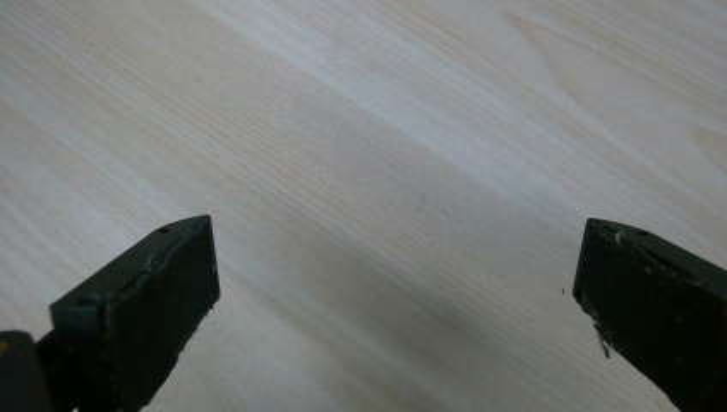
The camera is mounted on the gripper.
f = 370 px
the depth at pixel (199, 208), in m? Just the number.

0.146

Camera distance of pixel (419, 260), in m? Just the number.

0.140

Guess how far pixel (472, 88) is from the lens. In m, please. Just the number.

0.153

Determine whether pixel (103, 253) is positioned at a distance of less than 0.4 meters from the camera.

yes

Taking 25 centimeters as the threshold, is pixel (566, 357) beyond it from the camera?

no

